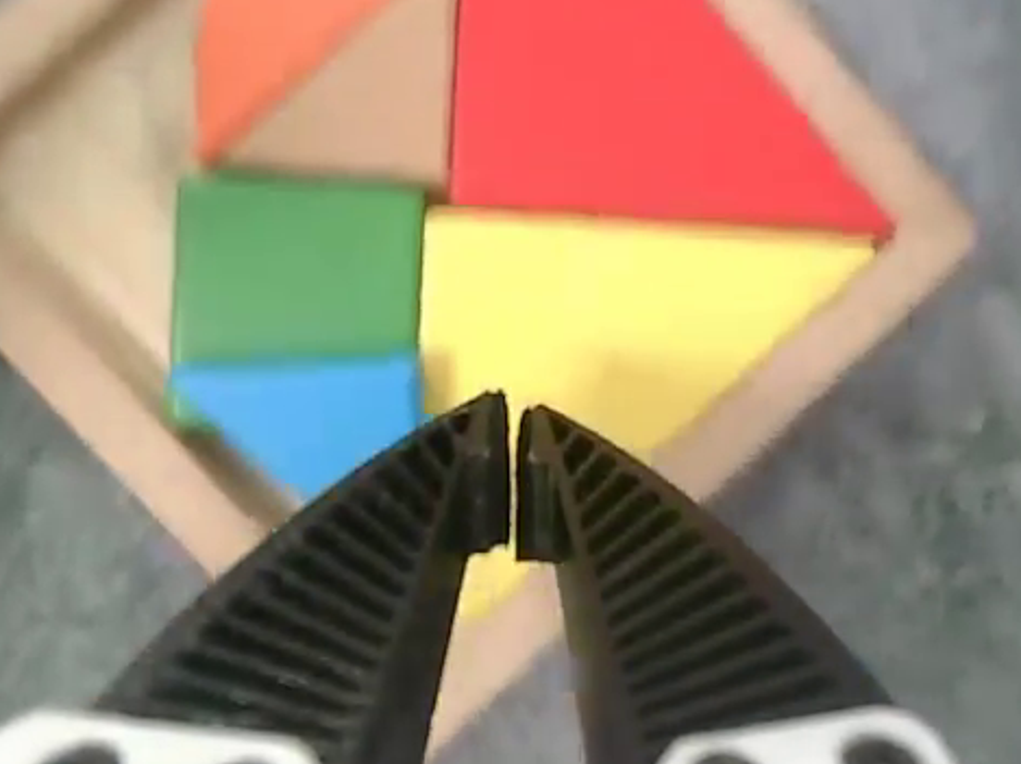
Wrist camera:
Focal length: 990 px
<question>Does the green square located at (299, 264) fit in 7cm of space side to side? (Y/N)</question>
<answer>Y.</answer>
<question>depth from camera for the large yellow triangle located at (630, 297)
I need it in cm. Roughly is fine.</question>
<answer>15cm.</answer>
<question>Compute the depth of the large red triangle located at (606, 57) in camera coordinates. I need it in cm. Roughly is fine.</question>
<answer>15cm.</answer>
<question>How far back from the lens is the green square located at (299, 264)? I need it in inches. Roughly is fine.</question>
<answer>6in.</answer>
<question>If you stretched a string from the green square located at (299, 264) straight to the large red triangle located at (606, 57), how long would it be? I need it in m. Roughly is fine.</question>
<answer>0.06m.</answer>
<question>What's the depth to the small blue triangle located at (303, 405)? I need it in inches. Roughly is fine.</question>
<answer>6in.</answer>
